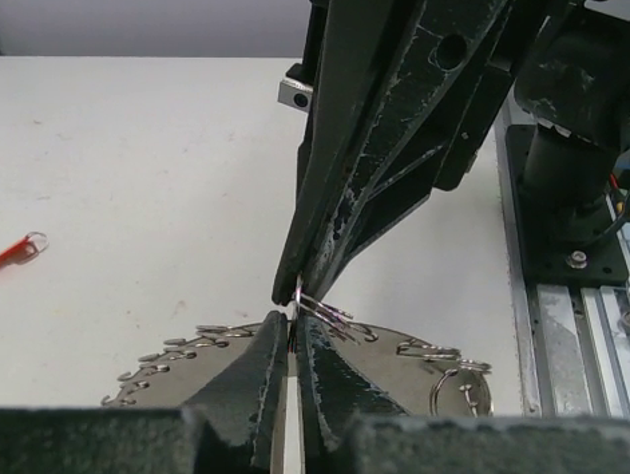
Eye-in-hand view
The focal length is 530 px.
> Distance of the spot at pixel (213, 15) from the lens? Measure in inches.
27.5
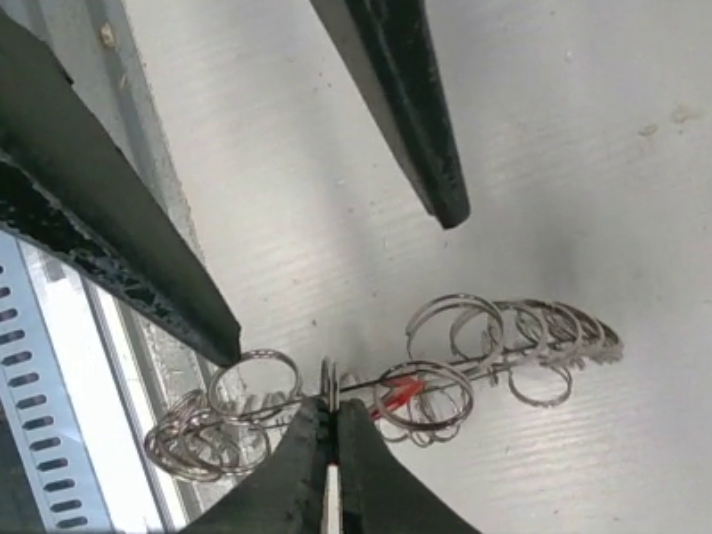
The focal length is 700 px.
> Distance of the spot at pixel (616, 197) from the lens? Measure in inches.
10.8
